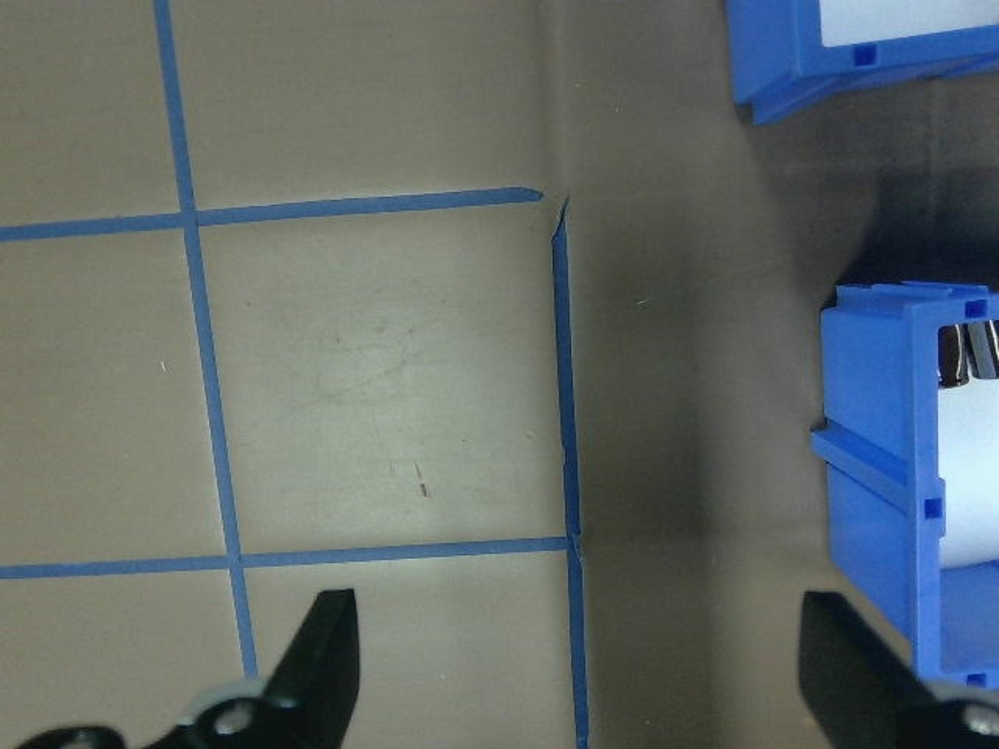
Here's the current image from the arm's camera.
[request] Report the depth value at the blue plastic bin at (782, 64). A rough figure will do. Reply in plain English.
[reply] Along the camera's viewing axis, the blue plastic bin at (782, 64) is 353 mm out.
